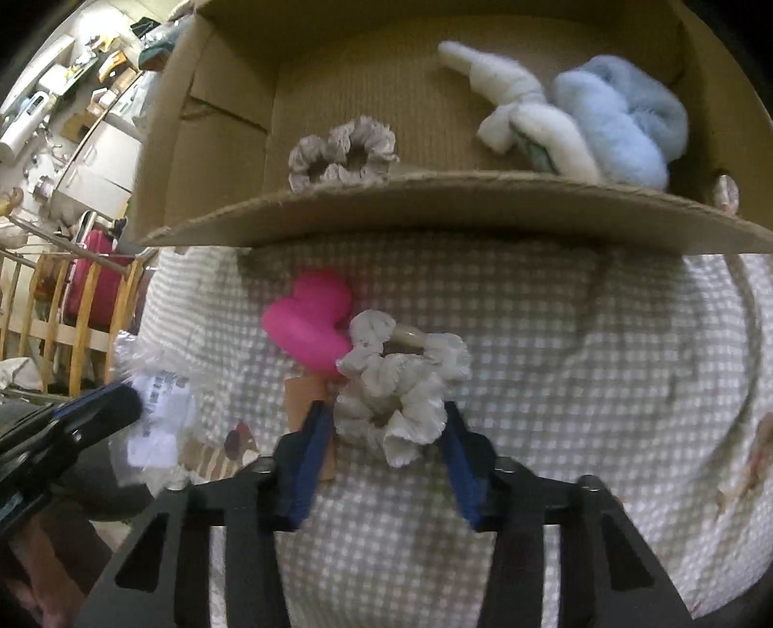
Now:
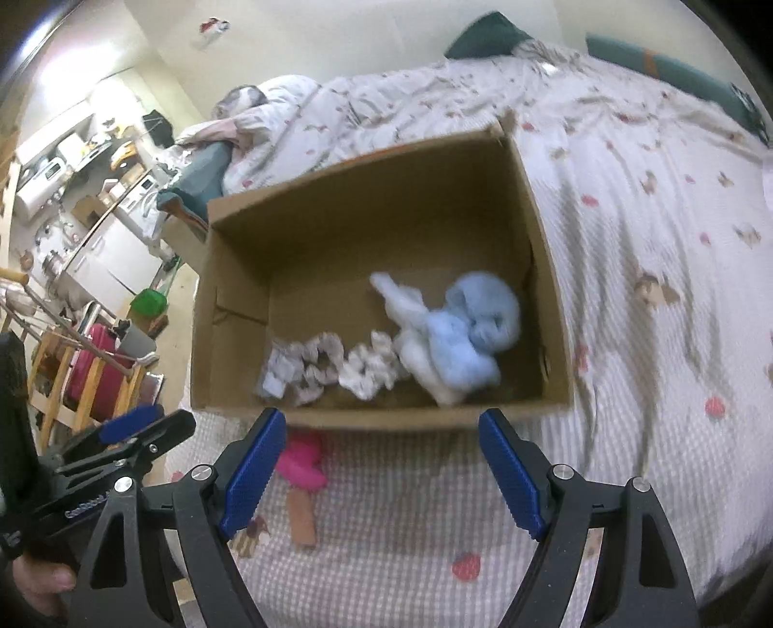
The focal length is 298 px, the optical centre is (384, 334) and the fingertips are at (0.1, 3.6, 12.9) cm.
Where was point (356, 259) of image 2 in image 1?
[411, 36]
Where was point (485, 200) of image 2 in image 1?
[598, 3]
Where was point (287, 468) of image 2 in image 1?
[286, 330]
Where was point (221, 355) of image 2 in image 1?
[188, 162]
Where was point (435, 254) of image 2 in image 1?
[532, 40]
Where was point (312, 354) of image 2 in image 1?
[340, 147]
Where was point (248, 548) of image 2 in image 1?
[228, 473]
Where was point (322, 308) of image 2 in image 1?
[358, 94]
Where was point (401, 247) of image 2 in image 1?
[478, 30]
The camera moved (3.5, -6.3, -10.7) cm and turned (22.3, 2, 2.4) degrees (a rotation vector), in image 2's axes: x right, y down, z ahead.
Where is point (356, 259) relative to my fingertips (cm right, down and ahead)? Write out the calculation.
In image 1: (411, 36)
Lens distortion: too large to triangulate
Estimated depth ≈ 30.2 cm
Right of the camera ≈ -2.9 cm
Down from the camera ≈ -7.9 cm
Offset = (right, down, depth) − fingertips = (-2.9, -7.9, 30.2) − (0.1, 3.6, 12.9) = (-3.0, -11.5, 17.3) cm
If I closed now, would that point be between the fingertips? no
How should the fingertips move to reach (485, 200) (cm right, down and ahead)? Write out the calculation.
In image 1: (598, 3)
Lens distortion: too large to triangulate
Estimated depth ≈ 23.7 cm
Right of the camera ≈ 9.1 cm
Down from the camera ≈ -12.1 cm
Offset = (right, down, depth) − fingertips = (9.1, -12.1, 23.7) − (0.1, 3.6, 12.9) = (9.0, -15.7, 10.8) cm
If I closed now, would that point be between the fingertips? no
